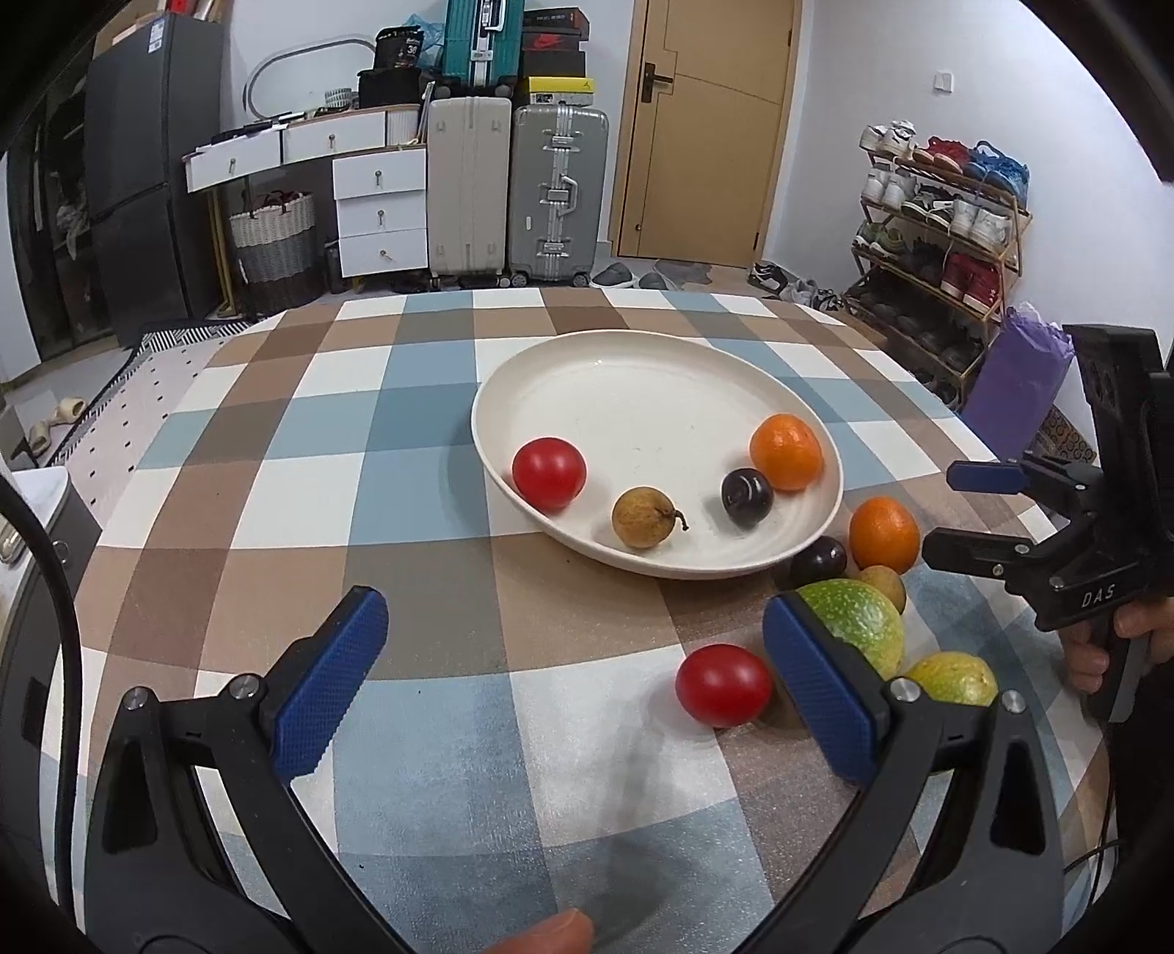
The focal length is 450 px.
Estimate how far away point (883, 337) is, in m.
1.47
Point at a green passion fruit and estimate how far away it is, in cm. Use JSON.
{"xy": [855, 627], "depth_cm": 13.2}
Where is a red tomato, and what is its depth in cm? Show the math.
Position in the image: (549, 473)
Edge pixels: (519, 448), (576, 496)
Apparent span = sqrt((576 - 519)^2 + (496 - 448)^2) = 75 px
True span: about 3.5 cm
Distance = focal length * true span / apparent span = 450 * 3.5 / 75 = 21.0 cm
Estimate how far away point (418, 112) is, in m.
1.25
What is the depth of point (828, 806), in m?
0.12
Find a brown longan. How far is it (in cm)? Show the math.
Position in the image: (642, 517)
Edge pixels: (620, 540), (665, 495)
Apparent span = sqrt((665 - 620)^2 + (540 - 495)^2) = 64 px
True span: about 2.9 cm
Distance = focal length * true span / apparent span = 450 * 2.9 / 64 = 20.4 cm
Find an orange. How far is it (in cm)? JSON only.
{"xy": [785, 452], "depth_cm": 23.4}
